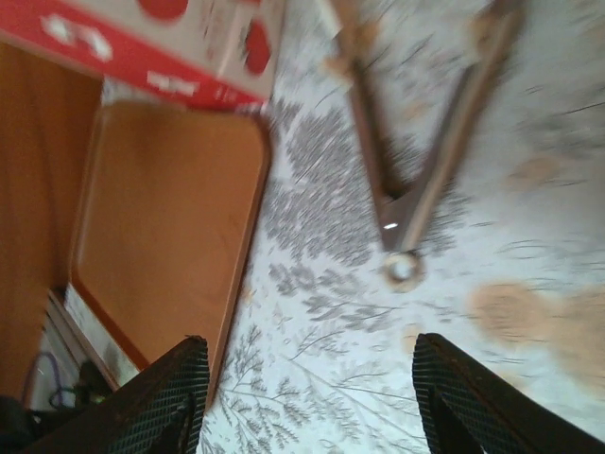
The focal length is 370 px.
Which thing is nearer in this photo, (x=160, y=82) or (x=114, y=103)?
(x=160, y=82)

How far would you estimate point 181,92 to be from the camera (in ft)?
0.992

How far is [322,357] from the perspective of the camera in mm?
241

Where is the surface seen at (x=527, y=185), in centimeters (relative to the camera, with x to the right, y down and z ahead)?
(10.2, -2.0, 16.6)

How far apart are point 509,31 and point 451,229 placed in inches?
3.90

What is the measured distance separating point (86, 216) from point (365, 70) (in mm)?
493

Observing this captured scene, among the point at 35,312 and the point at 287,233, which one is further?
the point at 35,312

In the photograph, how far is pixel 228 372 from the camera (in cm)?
30.6

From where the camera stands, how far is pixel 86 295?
51.8 centimetres

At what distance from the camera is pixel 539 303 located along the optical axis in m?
0.161

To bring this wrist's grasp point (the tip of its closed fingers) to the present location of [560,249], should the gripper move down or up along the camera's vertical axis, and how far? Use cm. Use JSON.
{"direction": "up", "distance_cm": 2.4}

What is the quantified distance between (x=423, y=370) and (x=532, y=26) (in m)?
0.170

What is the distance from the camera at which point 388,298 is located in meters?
0.212

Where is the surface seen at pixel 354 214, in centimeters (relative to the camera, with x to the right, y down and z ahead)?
(3.1, -1.0, 23.0)

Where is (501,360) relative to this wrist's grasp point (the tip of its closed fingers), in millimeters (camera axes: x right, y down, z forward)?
(91, 29, 75)

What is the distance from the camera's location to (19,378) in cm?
65.0

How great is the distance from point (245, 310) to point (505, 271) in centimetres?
19.4

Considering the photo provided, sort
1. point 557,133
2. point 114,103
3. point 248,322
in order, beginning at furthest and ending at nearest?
point 114,103, point 248,322, point 557,133

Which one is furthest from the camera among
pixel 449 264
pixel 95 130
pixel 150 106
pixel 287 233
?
pixel 95 130

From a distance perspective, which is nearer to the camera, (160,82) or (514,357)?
(514,357)

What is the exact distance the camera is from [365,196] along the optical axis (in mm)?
225

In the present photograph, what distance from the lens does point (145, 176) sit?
1.405 ft

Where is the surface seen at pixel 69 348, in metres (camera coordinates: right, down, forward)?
(-0.357, 0.180, 0.555)

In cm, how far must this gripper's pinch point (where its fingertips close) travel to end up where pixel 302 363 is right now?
16.7

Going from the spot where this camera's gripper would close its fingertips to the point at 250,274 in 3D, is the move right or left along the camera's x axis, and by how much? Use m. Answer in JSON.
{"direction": "left", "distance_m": 0.045}

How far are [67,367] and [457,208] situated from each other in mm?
610

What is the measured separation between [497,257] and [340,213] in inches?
3.78
